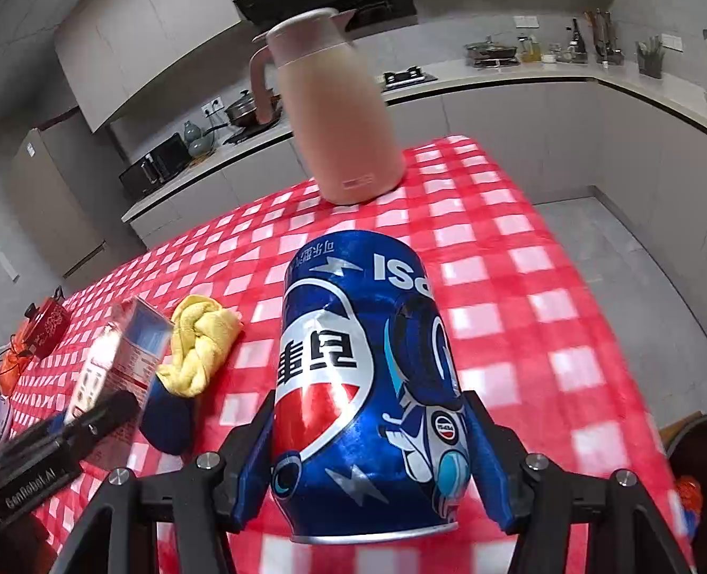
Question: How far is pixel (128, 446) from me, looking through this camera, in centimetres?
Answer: That's 14cm.

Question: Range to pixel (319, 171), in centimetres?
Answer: I'd say 41cm.

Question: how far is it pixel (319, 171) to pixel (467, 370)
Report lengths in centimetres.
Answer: approx 32cm

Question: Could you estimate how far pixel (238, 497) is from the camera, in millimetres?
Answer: About 65mm.

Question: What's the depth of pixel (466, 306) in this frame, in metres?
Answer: 0.24m or so.

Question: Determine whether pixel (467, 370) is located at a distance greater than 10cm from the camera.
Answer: yes

